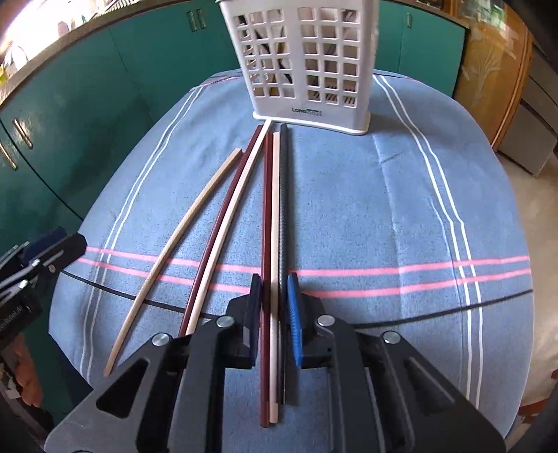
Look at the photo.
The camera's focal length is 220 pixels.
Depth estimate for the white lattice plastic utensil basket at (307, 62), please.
5.9 inches
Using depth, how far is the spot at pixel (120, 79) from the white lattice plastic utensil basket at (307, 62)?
22.3 inches
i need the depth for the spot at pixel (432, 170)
6.4 inches
